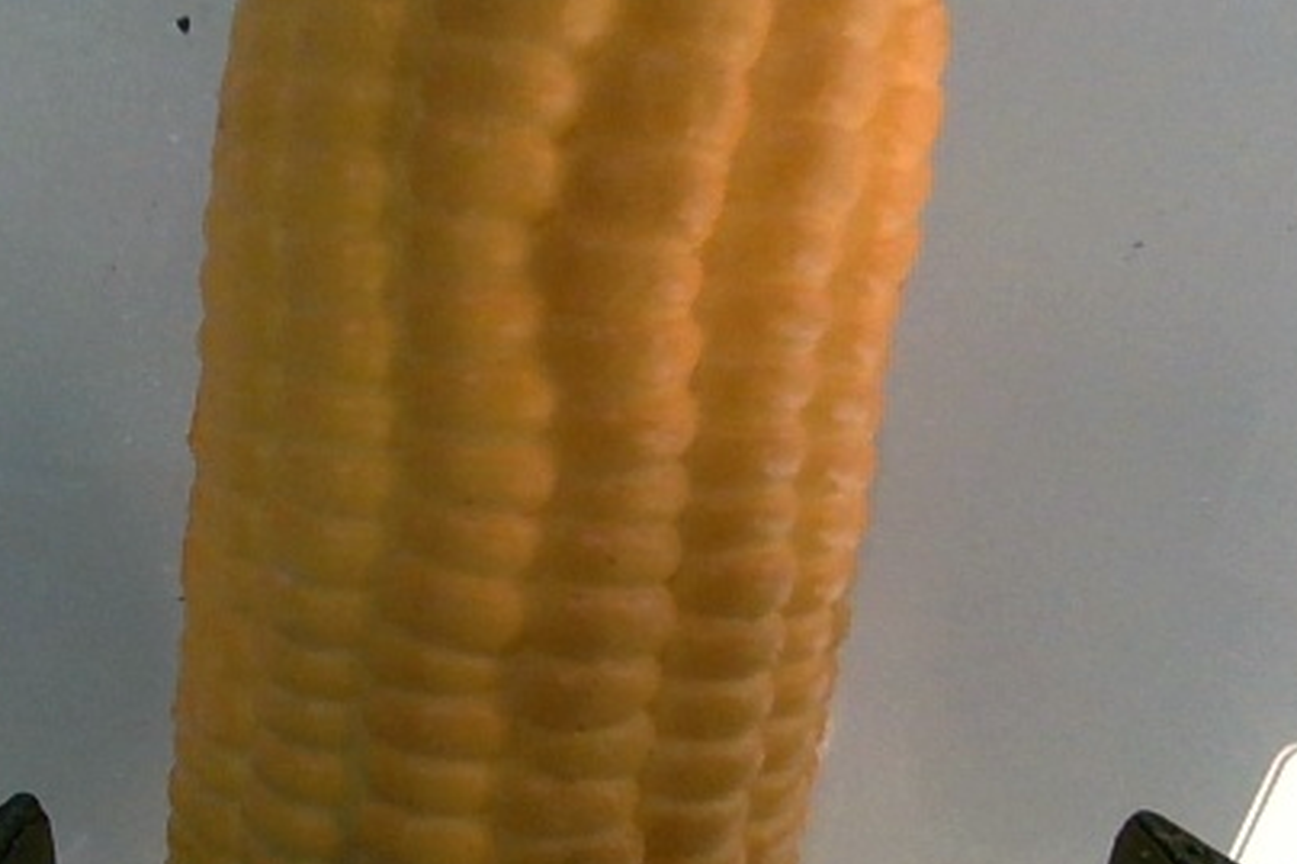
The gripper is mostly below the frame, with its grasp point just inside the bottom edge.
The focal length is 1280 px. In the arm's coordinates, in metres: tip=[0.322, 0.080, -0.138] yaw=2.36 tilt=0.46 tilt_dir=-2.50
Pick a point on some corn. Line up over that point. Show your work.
Corn: pixel (537, 515)
Going straight down, the gripper lands at: (573, 851)
Offset right in the picture ≈ -0.006 m
Offset up in the picture ≈ 0.028 m
Picture right, in the arm's axes = (cos(yaw), sin(yaw)) = (cos(2.36), sin(2.36)) = (-0.710, 0.704)
Picture up, in the arm's axes = (-sin(yaw), cos(yaw)) = (-0.704, -0.710)
Move = offset right · picture right + offset up · picture up = -0.006 · (-0.710, 0.704) + 0.028 · (-0.704, -0.710) = (-0.015, -0.024) m
Goal = tip + move = (0.322, 0.080) + (-0.015, -0.024) = (0.307, 0.056) m
Length of the move = √((-0.015)² + (-0.024)²) = 0.028 m
Lined up to begin with (within 0.02 m)? 0.028 ≥ 0.02, so no
